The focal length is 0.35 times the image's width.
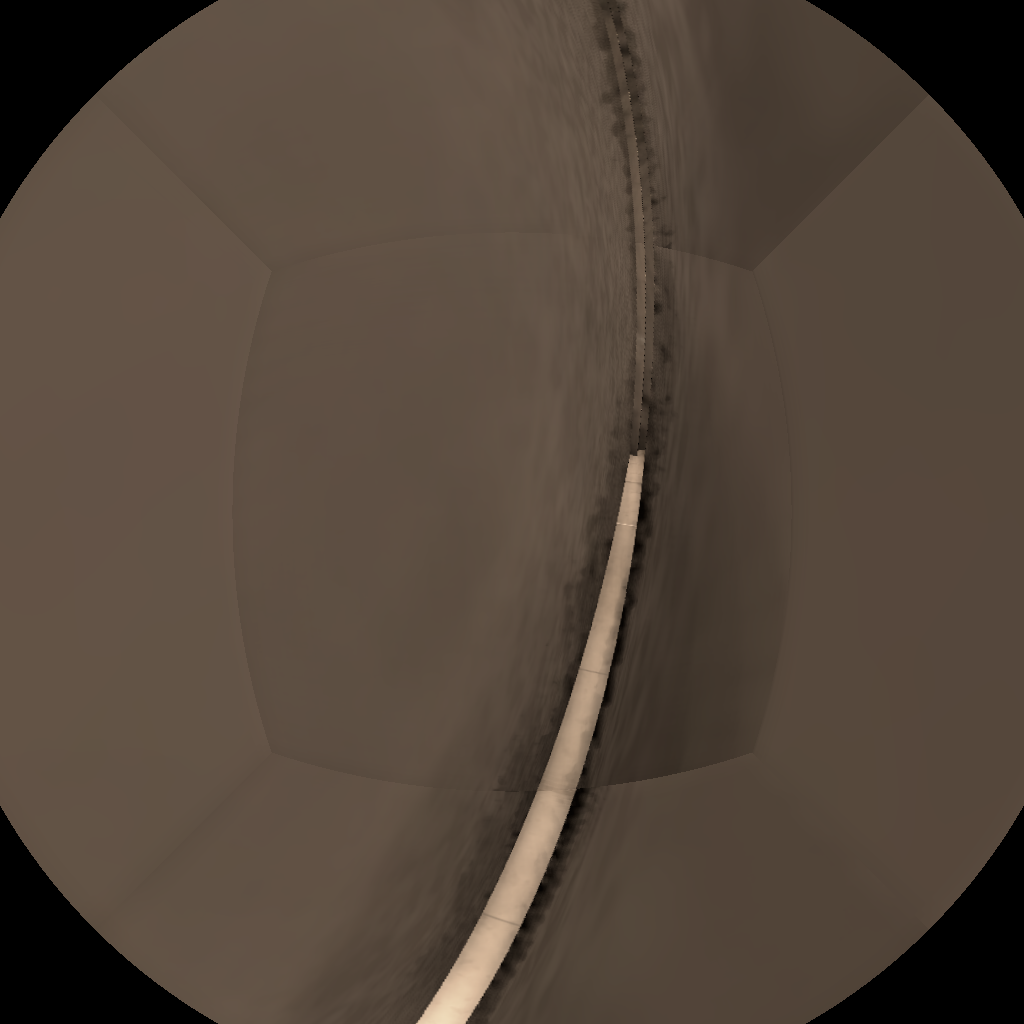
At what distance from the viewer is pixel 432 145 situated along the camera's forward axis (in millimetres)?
83

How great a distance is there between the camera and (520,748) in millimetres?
402

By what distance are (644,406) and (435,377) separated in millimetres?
2224

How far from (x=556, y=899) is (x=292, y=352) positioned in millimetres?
338

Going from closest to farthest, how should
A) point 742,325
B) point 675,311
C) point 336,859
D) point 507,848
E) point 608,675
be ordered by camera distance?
point 742,325, point 336,859, point 675,311, point 507,848, point 608,675

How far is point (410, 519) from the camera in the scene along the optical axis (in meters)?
0.128

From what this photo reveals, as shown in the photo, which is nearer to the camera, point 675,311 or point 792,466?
point 792,466

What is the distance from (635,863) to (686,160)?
0.897 feet

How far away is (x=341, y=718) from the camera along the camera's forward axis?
0.324 ft

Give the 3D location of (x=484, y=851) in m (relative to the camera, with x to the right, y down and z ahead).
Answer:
(-0.038, 0.470, 0.332)

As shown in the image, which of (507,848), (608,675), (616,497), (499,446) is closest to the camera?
(499,446)

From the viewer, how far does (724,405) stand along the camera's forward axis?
0.274ft

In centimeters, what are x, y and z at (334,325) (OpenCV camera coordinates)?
(-4.7, -5.0, 7.8)

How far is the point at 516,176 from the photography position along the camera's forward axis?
149 mm

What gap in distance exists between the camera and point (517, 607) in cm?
27.8

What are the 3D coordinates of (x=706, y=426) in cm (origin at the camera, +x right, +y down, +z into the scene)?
(6.9, -3.0, 11.0)

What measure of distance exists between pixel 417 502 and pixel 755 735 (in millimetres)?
124

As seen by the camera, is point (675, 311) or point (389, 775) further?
point (675, 311)

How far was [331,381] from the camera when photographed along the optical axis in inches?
3.23

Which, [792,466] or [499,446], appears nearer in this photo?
[792,466]

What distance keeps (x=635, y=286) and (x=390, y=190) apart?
6.130 ft

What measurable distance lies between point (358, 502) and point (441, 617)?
81mm

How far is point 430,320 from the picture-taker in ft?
0.382
